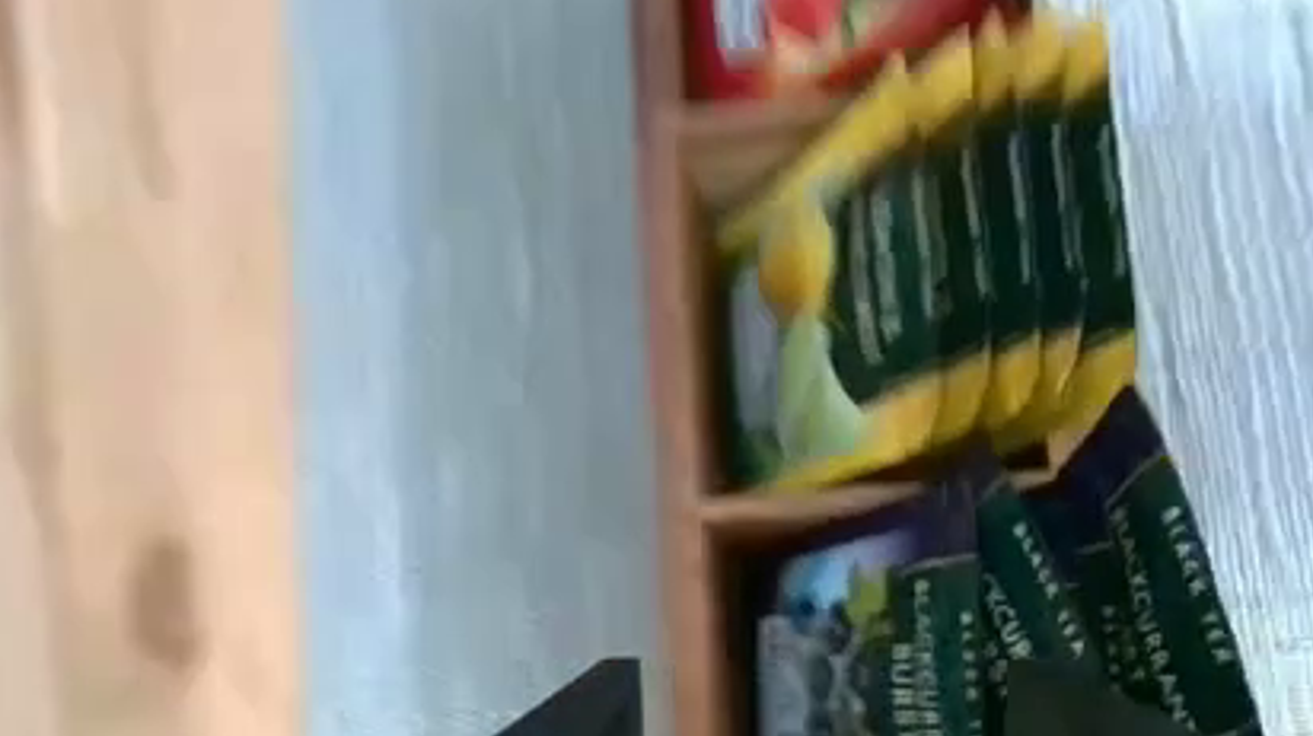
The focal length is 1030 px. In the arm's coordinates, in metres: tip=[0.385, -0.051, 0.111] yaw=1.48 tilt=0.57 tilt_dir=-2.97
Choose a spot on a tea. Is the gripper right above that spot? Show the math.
Tea: at (919, 266)
Going straight down, the gripper lands at: (869, 703)
Error right in the picture ≈ 0.010 m
Error up in the picture ≈ 0.069 m
Picture right, in the arm's axes = (cos(yaw), sin(yaw)) = (cos(1.48), sin(1.48)) = (0.091, 0.996)
Picture up, in the arm's axes = (-sin(yaw), cos(yaw)) = (-0.996, 0.091)
Move = error right · picture right + error up · picture up = 0.010 · (0.091, 0.996) + 0.069 · (-0.996, 0.091) = (-0.068, 0.016) m
Goal = tip + move = (0.385, -0.051) + (-0.068, 0.016) = (0.317, -0.035) m
Distance to move = √((-0.068)² + 0.016²) = 0.070 m
Lined up (within 0.02 m)? 0.070 ≥ 0.02, so no
